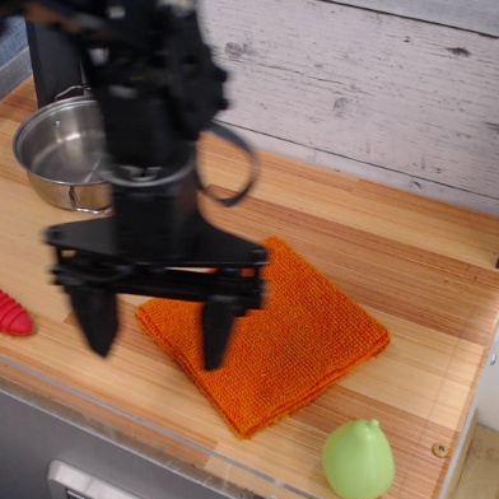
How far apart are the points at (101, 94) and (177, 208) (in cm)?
5.6
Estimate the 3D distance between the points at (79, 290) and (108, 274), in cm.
1.5
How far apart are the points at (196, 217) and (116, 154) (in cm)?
6.3
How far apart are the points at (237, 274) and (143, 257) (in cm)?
4.2
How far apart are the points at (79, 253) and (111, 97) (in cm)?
9.1
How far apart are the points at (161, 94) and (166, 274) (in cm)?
9.8
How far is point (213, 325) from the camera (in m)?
0.35
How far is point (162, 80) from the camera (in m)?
0.29
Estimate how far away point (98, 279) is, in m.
0.36
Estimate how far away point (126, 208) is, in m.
0.32
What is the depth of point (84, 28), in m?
0.24
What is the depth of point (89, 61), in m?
0.29
